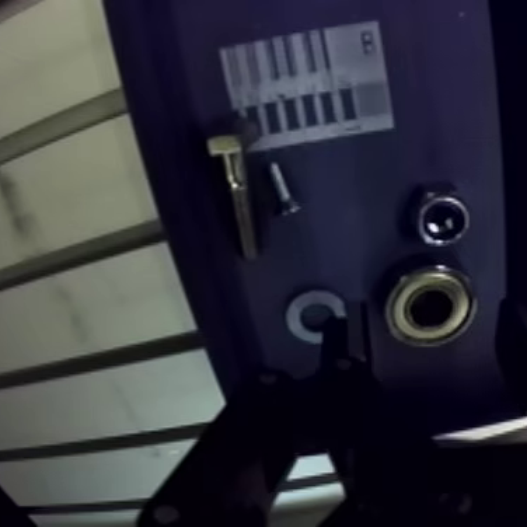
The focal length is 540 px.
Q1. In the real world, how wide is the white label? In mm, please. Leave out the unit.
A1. 50

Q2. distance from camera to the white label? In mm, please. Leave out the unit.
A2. 161

